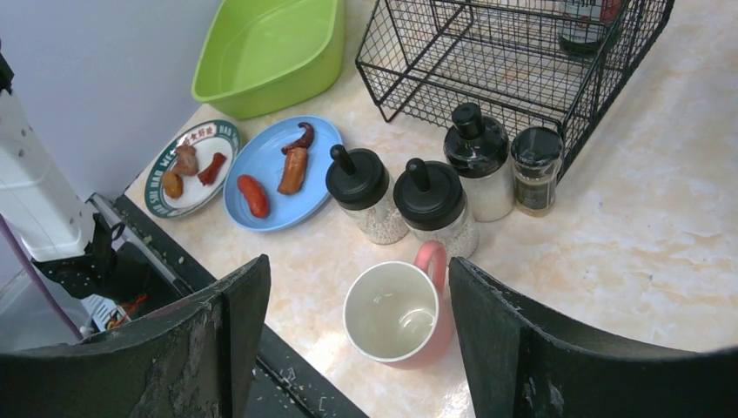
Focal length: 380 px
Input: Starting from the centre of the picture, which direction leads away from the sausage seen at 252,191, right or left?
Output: right
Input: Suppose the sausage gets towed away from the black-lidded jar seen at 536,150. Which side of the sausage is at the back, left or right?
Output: right
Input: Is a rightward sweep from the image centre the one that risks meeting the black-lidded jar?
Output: yes
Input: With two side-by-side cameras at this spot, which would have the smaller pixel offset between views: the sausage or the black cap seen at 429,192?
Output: the sausage
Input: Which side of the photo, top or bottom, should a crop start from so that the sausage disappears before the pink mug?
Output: top
